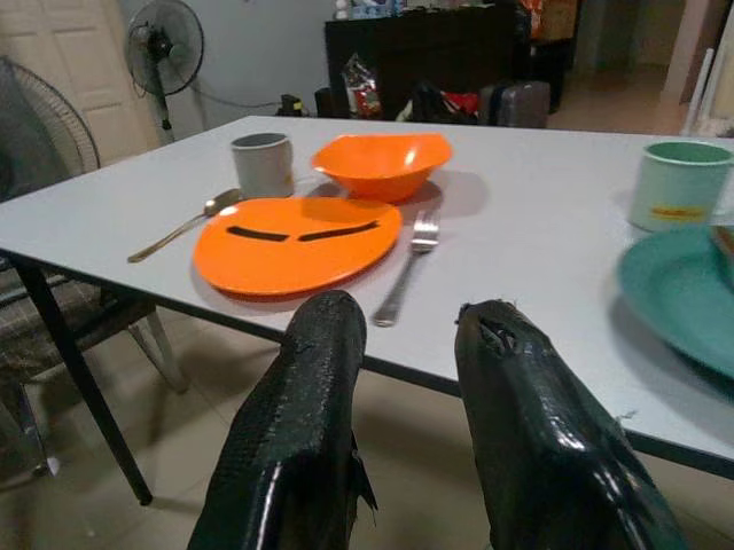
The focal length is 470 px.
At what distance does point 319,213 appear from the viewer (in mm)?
549

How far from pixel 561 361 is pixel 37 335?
3.523 feet

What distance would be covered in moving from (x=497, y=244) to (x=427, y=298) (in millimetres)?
117

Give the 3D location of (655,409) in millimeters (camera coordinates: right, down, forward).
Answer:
(170, 81, 283)

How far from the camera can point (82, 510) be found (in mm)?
940

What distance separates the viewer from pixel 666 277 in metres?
0.379

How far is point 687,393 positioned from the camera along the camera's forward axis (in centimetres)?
29.2

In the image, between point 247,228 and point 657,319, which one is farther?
point 247,228

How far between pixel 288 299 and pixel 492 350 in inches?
13.60

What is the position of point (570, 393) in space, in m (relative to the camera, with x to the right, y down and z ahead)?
(0.028, 0.017, 0.065)

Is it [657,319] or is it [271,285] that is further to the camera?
[271,285]

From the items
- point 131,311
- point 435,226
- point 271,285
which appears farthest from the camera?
point 131,311

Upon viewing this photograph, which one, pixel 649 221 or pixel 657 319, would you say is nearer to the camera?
pixel 657 319

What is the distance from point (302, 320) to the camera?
0.083 m

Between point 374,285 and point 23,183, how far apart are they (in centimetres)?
85.4

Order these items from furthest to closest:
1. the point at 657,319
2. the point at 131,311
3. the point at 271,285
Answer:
the point at 131,311 > the point at 271,285 > the point at 657,319

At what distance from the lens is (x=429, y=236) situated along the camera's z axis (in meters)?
0.484

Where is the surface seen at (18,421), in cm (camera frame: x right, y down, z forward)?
(-77.7, 31.9, 101.9)

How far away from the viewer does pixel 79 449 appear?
1064 millimetres

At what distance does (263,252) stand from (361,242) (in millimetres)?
102

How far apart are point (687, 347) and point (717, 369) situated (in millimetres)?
21

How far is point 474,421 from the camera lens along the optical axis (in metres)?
0.088

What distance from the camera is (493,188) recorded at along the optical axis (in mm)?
599
